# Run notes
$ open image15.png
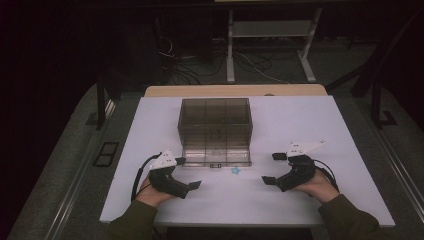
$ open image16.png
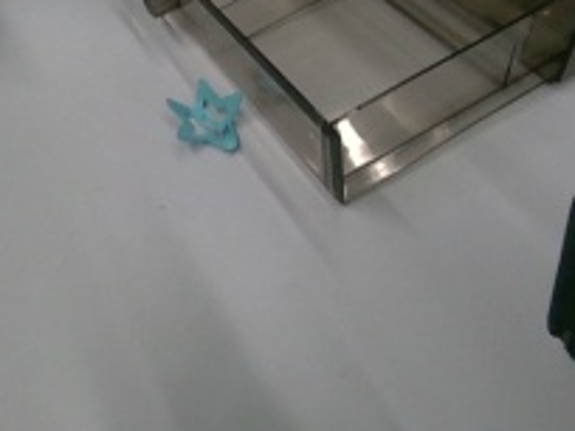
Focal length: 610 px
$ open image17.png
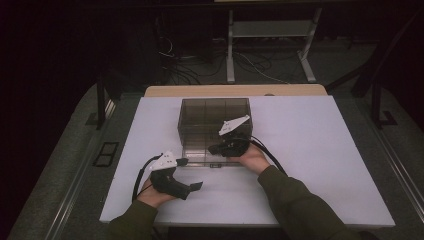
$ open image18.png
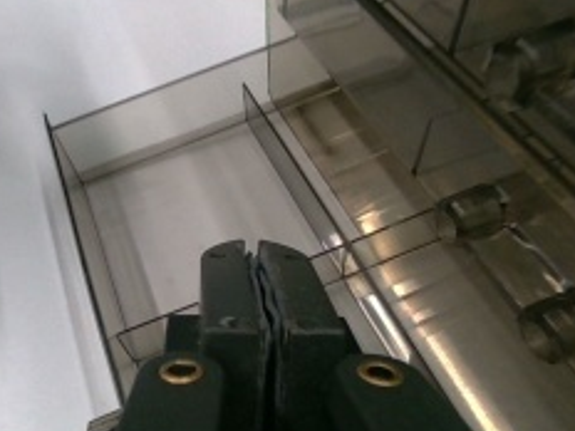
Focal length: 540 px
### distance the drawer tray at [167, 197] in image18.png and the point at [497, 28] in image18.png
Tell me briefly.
It's about 11.3 cm.

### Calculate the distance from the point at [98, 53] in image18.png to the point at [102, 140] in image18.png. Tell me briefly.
They're about 7.4 cm apart.

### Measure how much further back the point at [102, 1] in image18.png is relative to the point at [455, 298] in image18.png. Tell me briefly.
Close to 9.7 cm.

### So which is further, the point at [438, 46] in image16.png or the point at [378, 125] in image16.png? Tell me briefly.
It's the point at [438, 46] in image16.png.

